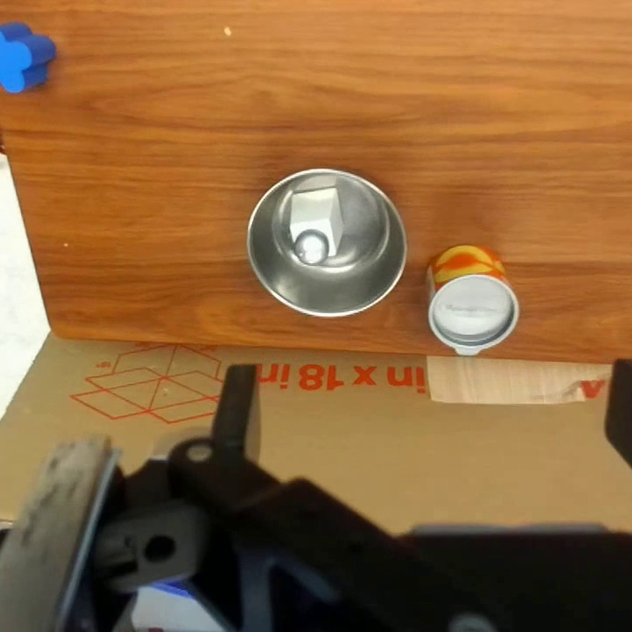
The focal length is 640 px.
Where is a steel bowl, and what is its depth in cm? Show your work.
Position in the image: (326, 294)
Endpoints: (326, 168), (326, 317)
Size in the image = 317 - 168 = 149 px
Actual size: about 11.5 cm
Distance from the camera = focal length * actual size / size in the image = 640 * 11.5 / 149 = 49.4 cm
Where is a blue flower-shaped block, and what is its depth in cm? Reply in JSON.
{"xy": [12, 56], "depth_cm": 43.5}
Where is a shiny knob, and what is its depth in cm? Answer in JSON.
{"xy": [311, 247], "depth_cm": 44.7}
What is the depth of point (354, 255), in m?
0.53
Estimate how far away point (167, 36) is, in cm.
45.7
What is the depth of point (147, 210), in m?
0.53
